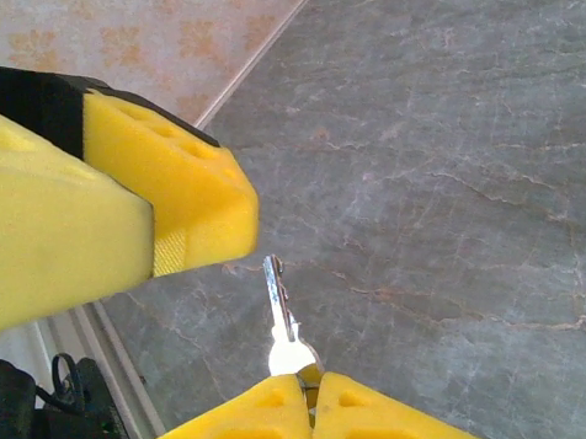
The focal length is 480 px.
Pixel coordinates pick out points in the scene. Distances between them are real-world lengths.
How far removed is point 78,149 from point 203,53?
1.792 feet

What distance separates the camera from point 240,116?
0.541 m

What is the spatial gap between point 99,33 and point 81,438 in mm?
428

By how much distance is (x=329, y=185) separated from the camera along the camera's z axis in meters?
0.414

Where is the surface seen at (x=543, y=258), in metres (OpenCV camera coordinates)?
(0.152, 0.024, 0.283)

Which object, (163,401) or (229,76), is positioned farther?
(229,76)

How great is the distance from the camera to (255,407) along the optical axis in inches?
3.05

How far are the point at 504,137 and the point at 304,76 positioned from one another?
0.782ft

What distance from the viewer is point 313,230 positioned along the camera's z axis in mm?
400

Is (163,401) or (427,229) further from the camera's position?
(163,401)

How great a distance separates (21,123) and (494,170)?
0.291 meters

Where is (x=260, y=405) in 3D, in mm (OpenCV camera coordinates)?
(-5, 30, 79)

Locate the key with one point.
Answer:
(281, 322)

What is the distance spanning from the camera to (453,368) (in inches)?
11.18

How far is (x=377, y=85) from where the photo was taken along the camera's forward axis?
43.9cm

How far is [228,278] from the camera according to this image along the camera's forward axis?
1.410 feet

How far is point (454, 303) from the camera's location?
30.2 cm
